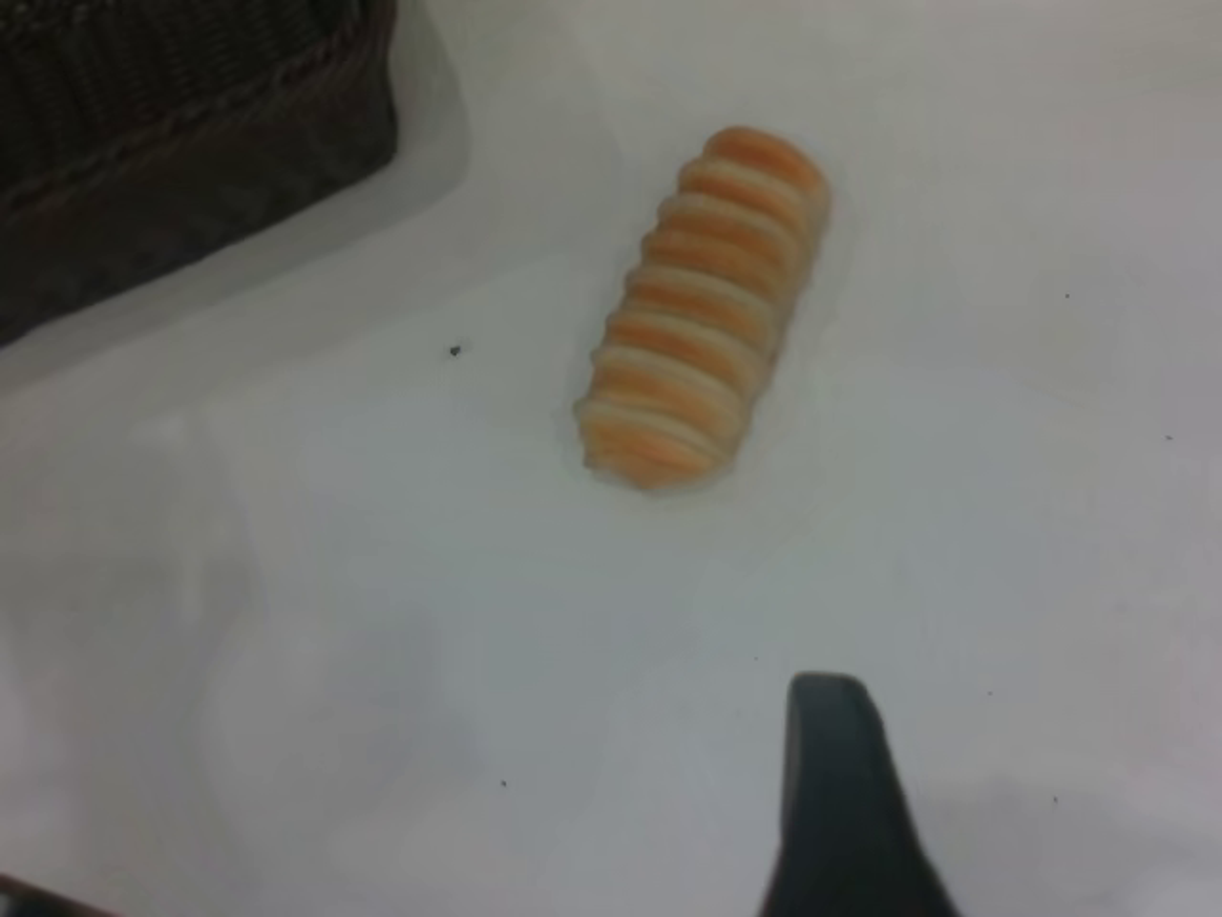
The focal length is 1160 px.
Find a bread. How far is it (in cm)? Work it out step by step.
Location: (684, 358)
Edges: (631, 481), (778, 139)
Span in the image = √((778 − 631)² + (481 − 139)²) = 372 px
Physical span ≈ 14.3 cm
Depth = focal length × physical span / span in the image = 1160 × 14.3 / 372 = 44.6 cm
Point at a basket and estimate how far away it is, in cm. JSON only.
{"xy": [172, 125], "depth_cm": 40.7}
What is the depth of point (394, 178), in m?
0.512
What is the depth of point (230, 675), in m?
0.455
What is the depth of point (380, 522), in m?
0.465
